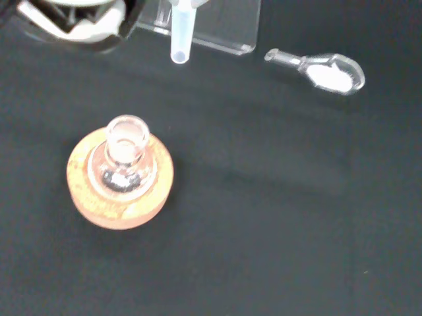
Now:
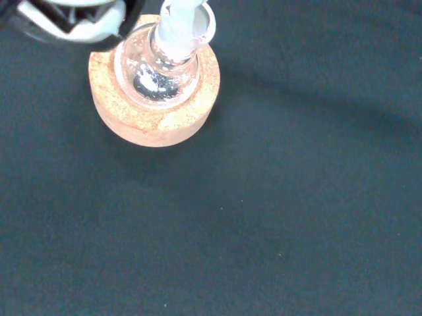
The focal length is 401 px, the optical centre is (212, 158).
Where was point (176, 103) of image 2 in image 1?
[138, 195]
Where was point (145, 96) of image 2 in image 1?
[113, 190]
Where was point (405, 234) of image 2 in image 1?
[329, 293]
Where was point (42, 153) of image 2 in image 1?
[28, 238]
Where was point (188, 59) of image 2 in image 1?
[144, 166]
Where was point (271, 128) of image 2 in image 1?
[218, 208]
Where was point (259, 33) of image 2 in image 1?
[207, 129]
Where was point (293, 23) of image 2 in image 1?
[235, 120]
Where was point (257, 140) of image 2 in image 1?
[206, 218]
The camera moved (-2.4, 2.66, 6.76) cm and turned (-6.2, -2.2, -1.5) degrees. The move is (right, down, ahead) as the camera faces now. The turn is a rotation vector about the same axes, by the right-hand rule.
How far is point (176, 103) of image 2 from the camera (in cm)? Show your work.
Same point in image 1: (138, 195)
Lens distortion: small
With the camera's turn undone = (138, 195) rotated by (6.2, 2.2, 1.5) degrees = (154, 150)
Parallax in y = 150 - 103 = 47 px
Pixels from centre = 150 - 158 = -8 px
Depth = (focal length * move down - pixels from centre * move ahead) / parallax = (401 * 2.66 - (-8) * 6.76) / 47 = (1066.66 - (-54.08)) / 47 = 1120.74 / 47 = 23.8 cm
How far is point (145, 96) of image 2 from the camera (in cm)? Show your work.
Same point in image 1: (113, 190)
Lens distortion: small
With the camera's turn undone = (113, 190) rotated by (6.2, 2.2, 1.5) degrees = (129, 144)
Parallax in y = 144 - 96 = 48 px
Pixels from centre = 144 - 158 = -14 px
Depth = (focal length * move down - pixels from centre * move ahead) / parallax = (401 * 2.66 - (-14) * 6.76) / 48 = (1066.66 - (-94.64)) / 48 = 1161.3 / 48 = 24.2 cm
